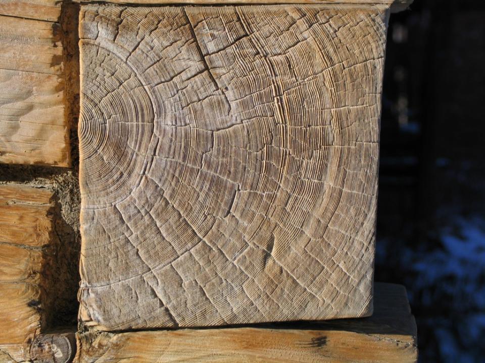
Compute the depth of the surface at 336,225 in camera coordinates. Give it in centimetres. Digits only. 38.3
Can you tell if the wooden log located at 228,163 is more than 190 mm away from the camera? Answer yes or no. Yes
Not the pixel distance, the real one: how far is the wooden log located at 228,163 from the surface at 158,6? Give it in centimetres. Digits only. 9.6
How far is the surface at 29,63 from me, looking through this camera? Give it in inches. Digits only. 15.0
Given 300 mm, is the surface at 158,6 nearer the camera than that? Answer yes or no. No
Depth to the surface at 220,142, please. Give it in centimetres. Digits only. 37.4
